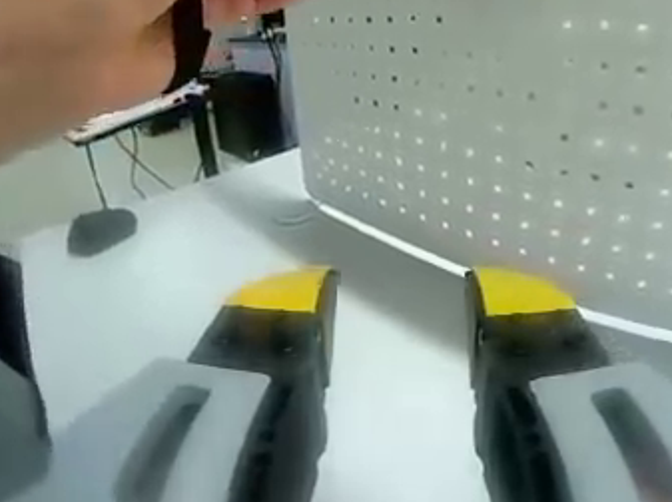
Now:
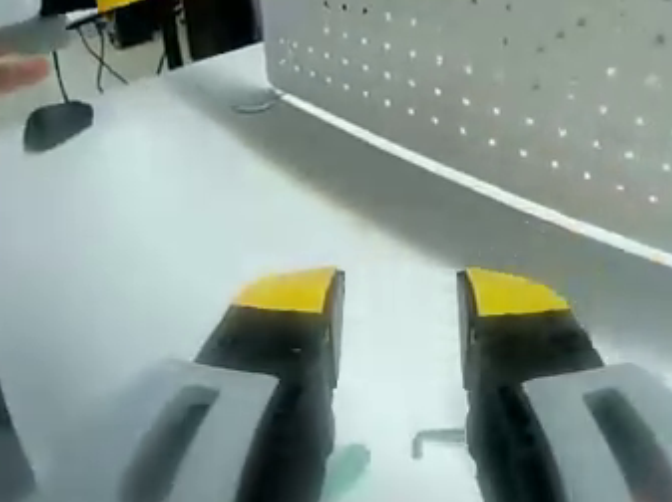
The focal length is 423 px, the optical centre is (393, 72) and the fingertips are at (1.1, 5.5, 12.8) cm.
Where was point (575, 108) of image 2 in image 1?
[596, 215]
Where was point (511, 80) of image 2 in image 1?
[534, 179]
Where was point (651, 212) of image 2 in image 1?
out of view
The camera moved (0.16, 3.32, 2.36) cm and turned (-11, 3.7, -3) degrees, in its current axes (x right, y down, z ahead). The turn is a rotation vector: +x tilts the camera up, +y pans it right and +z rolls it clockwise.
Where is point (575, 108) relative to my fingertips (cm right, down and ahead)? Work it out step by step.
Match in image 1: (596, 215)
Lens distortion: too large to triangulate
Estimated depth ≈ 25.7 cm
Right of the camera ≈ 11.9 cm
Down from the camera ≈ 2.4 cm
Offset = (right, down, depth) − fingertips = (11.9, 2.4, 25.7) − (1.1, 5.5, 12.8) = (10.8, -3.1, 12.9) cm
Would closing now pinch that exact spot? no
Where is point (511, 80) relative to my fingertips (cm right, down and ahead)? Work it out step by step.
Match in image 1: (534, 179)
Lens distortion: too large to triangulate
Estimated depth ≈ 28.3 cm
Right of the camera ≈ 8.1 cm
Down from the camera ≈ 0.6 cm
Offset = (right, down, depth) − fingertips = (8.1, 0.6, 28.3) − (1.1, 5.5, 12.8) = (7.0, -4.9, 15.5) cm
Would closing now pinch that exact spot? no
